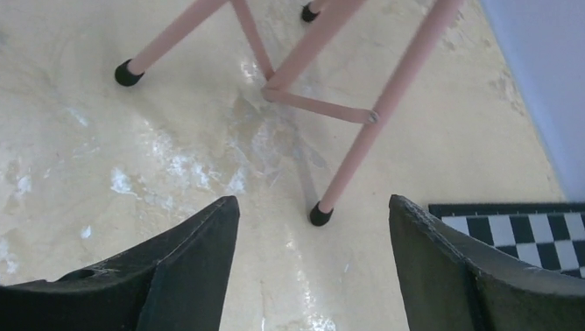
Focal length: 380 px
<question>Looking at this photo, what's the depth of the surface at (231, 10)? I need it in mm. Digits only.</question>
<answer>425</answer>
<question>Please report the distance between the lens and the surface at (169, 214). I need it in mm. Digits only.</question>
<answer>343</answer>
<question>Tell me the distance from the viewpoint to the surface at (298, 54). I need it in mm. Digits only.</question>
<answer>335</answer>
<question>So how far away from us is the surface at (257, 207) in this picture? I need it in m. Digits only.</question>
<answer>0.372</answer>
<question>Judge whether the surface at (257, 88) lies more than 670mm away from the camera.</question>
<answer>No</answer>
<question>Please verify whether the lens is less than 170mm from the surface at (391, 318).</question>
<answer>No</answer>
